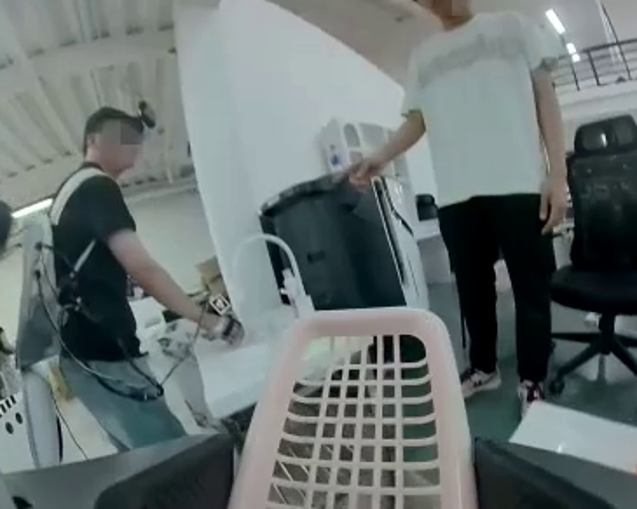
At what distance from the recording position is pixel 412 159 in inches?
121.06

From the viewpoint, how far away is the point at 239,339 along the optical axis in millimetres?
945

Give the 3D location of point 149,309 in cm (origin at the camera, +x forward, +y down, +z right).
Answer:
(352.5, 70.5, -249.3)

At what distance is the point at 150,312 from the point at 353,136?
3521 millimetres

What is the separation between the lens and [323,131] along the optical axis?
98.23 inches

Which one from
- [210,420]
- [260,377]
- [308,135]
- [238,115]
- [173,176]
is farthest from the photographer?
[173,176]

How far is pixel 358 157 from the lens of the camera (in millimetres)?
2488

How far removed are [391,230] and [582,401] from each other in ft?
3.704

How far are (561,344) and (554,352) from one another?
10.6 centimetres

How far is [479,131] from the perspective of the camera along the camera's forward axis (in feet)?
2.181

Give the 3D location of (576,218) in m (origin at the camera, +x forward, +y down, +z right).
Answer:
(0.957, -0.244, 1.239)

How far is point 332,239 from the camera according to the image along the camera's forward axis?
113.8 centimetres

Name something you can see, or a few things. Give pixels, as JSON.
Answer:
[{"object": "basket", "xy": [358, 436]}]

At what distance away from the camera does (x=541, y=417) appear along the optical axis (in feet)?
0.790

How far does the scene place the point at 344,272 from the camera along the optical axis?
1.136 m

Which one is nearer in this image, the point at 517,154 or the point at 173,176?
the point at 517,154

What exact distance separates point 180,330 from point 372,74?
324.6cm

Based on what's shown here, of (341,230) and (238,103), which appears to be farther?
(238,103)
